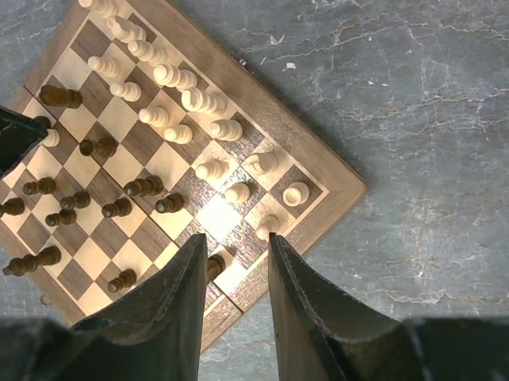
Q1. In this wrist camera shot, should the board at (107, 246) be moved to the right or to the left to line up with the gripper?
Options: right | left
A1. right

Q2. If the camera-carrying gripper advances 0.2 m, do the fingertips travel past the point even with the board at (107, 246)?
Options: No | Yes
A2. Yes

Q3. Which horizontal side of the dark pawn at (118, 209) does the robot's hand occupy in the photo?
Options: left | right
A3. right

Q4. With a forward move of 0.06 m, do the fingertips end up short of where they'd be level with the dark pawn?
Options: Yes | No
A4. Yes

